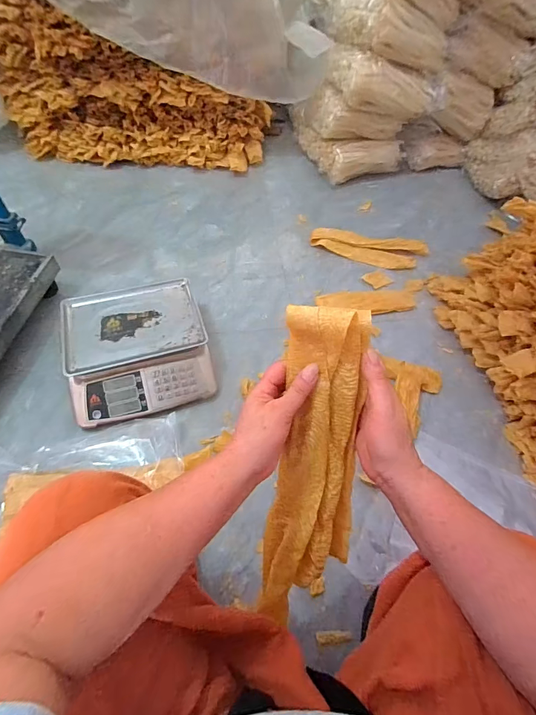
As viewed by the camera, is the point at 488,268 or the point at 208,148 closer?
the point at 488,268

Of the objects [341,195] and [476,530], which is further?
[341,195]

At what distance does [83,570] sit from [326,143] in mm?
1620

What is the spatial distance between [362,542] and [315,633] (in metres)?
0.19

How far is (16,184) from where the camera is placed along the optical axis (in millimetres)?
1327

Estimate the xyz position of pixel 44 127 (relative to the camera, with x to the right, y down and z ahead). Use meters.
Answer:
(-0.908, -0.937, 1.390)

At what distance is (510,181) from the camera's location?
55.20 inches

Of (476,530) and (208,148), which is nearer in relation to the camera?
(476,530)

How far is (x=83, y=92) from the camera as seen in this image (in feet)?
4.44

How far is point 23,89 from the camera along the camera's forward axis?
136.1cm

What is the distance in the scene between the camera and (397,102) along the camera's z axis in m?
1.32

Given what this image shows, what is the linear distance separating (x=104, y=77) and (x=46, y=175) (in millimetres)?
443

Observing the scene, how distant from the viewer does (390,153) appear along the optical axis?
150.2 centimetres

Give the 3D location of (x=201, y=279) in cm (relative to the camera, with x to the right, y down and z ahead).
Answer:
(-21.9, -26.1, 115.1)

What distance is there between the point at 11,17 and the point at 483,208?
1.94 m

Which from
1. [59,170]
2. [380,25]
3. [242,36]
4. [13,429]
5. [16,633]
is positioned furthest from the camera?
[59,170]

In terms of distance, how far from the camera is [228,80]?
1328 millimetres

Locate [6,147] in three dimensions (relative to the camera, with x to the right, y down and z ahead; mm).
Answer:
(-1117, -901, 1467)

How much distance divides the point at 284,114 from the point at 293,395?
200.8 cm

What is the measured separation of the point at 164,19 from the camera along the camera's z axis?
118.5 centimetres

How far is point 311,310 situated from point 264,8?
1.51m

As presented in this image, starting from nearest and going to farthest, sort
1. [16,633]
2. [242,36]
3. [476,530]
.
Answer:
[16,633] → [476,530] → [242,36]

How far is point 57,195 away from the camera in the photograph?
1.32 meters
